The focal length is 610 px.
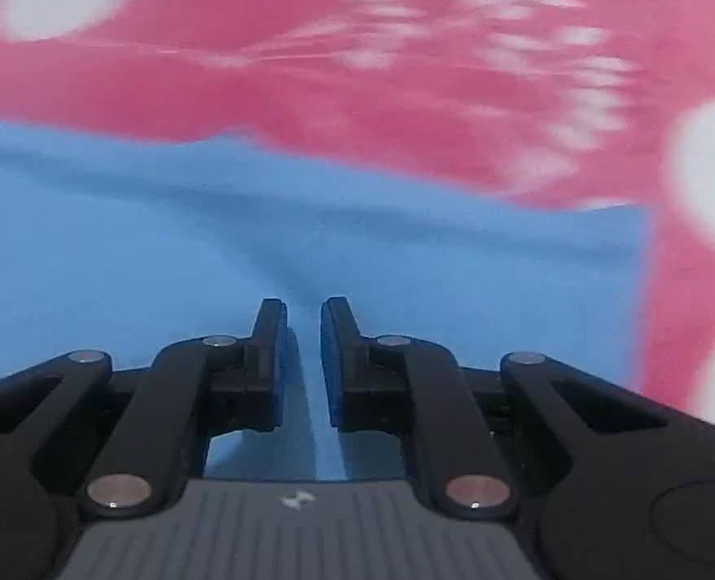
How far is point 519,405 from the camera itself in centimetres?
8.6

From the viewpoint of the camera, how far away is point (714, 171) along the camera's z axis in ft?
0.717

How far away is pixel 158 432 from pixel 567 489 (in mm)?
48

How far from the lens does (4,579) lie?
1.71 inches

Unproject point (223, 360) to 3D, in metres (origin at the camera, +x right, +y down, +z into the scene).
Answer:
(-0.021, 0.012, 0.097)

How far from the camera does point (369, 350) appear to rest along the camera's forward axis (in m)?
0.104

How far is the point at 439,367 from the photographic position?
0.093 m

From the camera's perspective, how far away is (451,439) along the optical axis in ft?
0.238

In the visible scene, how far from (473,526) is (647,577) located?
19 millimetres

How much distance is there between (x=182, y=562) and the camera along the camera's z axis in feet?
0.167

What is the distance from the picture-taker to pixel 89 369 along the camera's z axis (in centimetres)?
8.4

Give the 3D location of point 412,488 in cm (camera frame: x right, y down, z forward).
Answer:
(0.6, 2.2, 6.4)

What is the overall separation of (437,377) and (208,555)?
4.7 cm

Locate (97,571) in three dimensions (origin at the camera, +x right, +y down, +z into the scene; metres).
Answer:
(-0.022, 0.027, 0.048)

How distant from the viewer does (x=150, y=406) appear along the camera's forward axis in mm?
76

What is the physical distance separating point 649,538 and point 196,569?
0.143 feet

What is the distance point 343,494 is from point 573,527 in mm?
24
